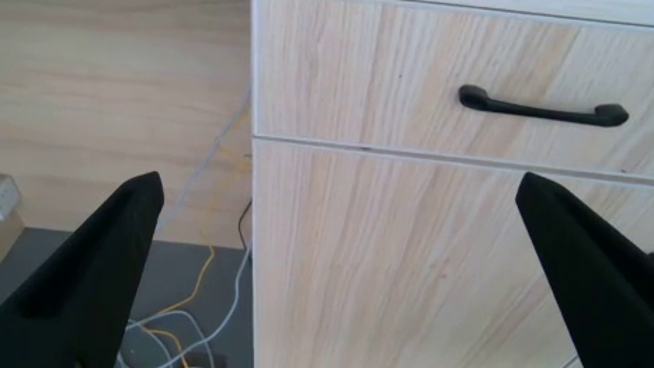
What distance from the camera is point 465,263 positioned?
48.4cm

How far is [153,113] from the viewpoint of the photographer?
0.974 meters

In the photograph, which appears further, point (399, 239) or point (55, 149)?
point (55, 149)

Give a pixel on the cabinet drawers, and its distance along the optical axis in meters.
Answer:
[494,70], 0.334 meters

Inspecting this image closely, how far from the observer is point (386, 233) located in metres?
0.460

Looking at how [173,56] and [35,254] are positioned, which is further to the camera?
[35,254]

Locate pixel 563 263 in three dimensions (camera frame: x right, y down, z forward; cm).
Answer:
(5.6, 1.9, 11.2)

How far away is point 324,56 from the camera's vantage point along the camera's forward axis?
1.091 feet

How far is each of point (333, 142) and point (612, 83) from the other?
20.3 centimetres

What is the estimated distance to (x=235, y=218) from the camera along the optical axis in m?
1.175

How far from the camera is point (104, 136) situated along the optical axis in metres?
1.024

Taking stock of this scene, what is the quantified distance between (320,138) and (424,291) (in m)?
0.241

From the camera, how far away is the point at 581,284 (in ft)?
0.345

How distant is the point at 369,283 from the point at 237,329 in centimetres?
67.8

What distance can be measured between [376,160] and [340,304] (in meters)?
0.230

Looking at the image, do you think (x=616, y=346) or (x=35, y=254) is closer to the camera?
(x=616, y=346)

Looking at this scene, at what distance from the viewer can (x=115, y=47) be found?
0.879 metres

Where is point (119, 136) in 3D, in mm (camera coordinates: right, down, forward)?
(-455, -102, 1022)
